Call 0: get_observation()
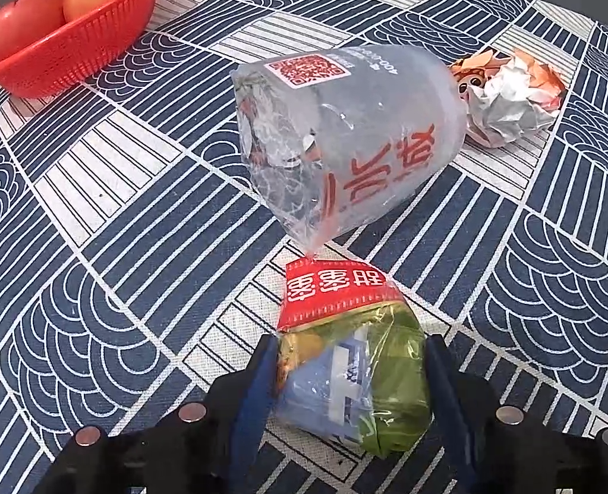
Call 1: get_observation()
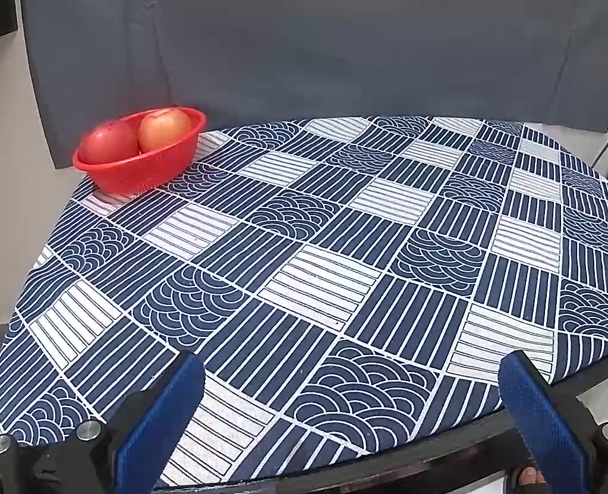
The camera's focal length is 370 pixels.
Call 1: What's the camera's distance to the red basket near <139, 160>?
41.0 cm
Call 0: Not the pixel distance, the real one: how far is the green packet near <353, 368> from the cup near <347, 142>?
7.1 cm
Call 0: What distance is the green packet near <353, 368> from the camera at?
10.5 cm
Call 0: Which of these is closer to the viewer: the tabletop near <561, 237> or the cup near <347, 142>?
the cup
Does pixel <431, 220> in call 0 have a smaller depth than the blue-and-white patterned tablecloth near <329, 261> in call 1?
yep
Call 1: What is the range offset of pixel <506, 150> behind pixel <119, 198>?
9.2 cm
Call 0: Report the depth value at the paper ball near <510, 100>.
15.4 cm
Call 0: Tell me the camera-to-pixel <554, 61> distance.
25.2 cm
